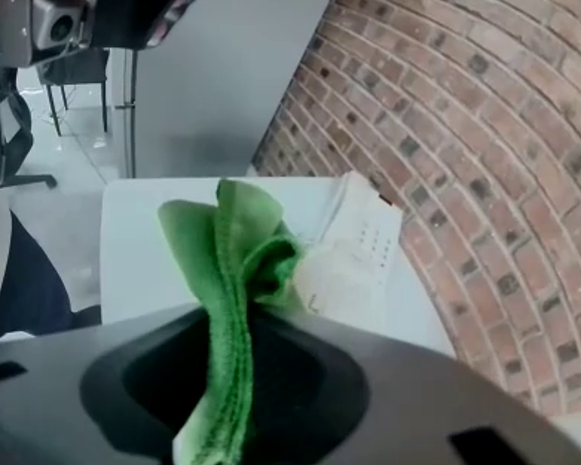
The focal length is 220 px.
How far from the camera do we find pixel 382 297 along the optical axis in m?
0.42

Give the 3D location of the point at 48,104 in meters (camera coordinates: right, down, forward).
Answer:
(-1.777, -0.903, 0.869)

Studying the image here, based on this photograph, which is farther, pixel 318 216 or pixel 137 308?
pixel 318 216

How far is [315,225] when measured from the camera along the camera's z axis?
0.45 metres

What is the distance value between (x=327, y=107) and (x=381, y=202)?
1.231ft

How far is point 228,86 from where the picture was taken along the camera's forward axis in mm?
564

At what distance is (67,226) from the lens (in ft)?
2.44

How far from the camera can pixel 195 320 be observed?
9.1cm

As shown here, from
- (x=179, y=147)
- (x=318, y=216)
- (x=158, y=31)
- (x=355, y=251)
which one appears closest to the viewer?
(x=158, y=31)

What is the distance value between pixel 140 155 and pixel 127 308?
611 millimetres

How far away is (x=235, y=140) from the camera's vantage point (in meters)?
0.78

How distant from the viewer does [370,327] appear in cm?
39.4

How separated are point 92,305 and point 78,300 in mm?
69

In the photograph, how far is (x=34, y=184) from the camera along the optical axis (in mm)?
691

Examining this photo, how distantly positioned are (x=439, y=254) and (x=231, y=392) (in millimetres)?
541

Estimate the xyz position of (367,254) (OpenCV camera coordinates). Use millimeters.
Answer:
(141, 42, 422)

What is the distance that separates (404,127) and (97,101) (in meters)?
2.01

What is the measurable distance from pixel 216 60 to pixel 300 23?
27.5cm

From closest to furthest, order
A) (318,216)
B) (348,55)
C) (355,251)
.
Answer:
1. (355,251)
2. (318,216)
3. (348,55)

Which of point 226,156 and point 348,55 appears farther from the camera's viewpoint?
point 226,156

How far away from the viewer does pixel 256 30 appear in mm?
449

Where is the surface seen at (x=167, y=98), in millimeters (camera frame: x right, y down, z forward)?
(-338, -376, 493)

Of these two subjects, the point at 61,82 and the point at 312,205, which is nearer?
the point at 312,205
